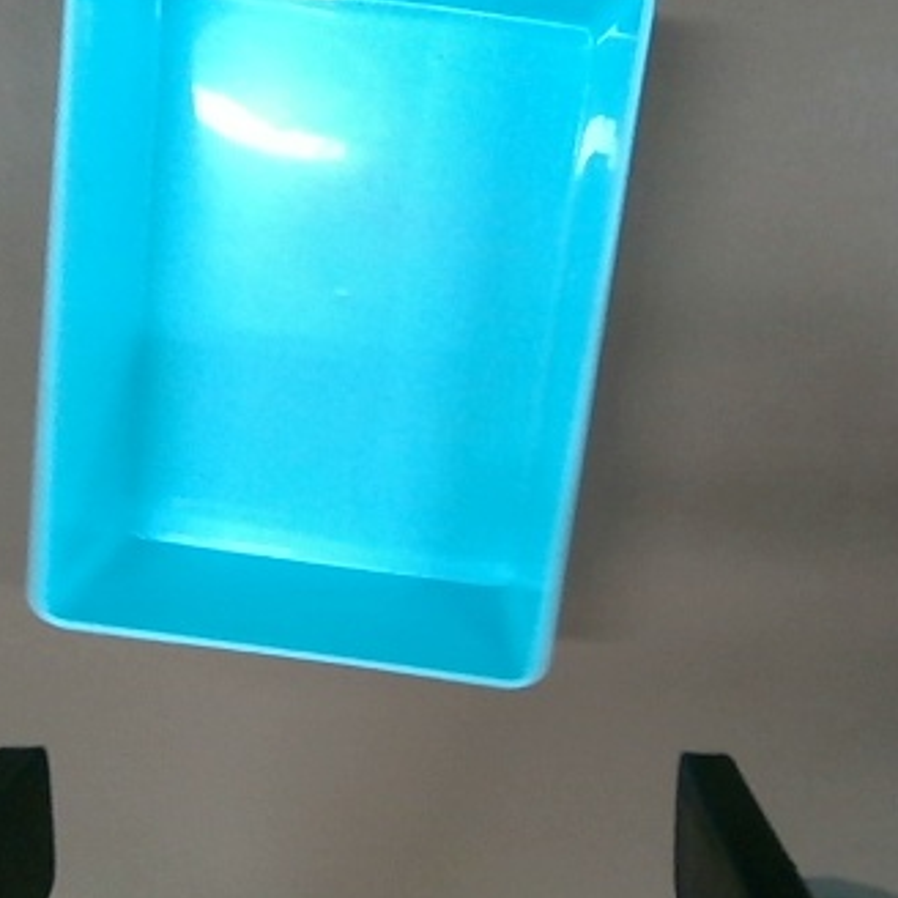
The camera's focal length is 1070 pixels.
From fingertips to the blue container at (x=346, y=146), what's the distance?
17.0 inches

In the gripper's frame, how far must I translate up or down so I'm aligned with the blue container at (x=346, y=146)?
6.5 inches up

